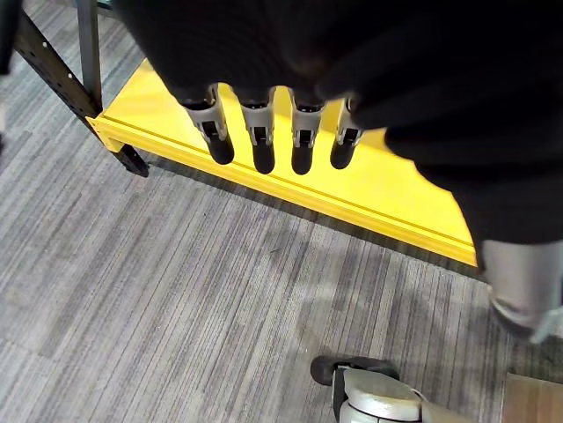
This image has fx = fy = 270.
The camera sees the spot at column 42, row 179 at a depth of 0.676 metres.
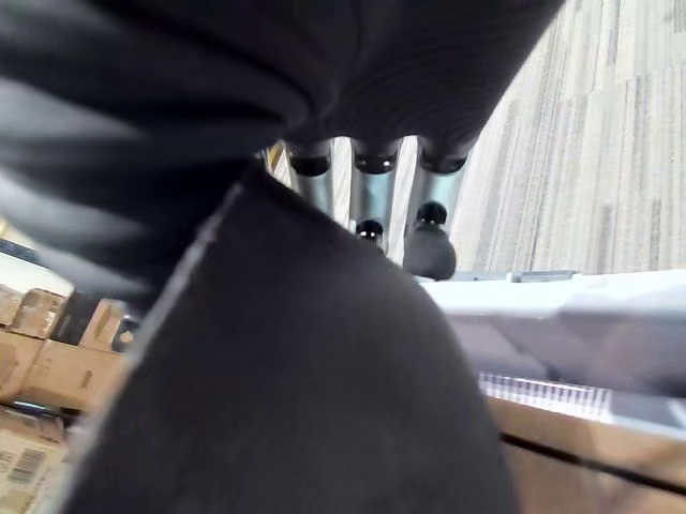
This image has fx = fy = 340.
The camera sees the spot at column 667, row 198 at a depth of 0.558 metres.
